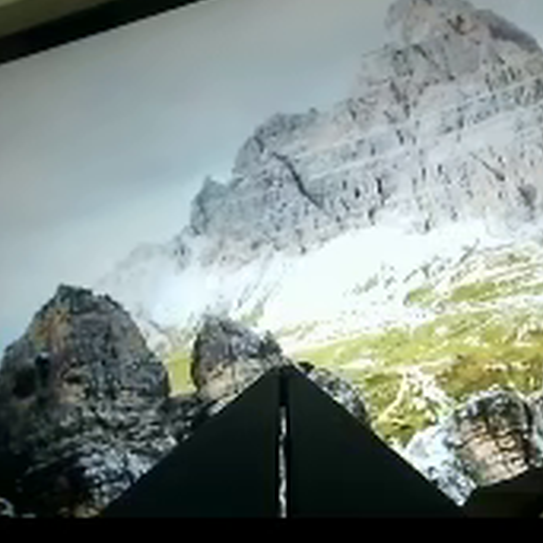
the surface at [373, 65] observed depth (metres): 0.78
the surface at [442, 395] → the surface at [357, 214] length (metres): 0.19
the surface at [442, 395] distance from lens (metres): 0.62
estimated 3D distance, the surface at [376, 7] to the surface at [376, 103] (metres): 0.12
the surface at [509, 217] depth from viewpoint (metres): 0.67
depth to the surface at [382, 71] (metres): 0.77
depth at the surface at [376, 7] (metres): 0.80
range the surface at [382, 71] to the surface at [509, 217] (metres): 0.21
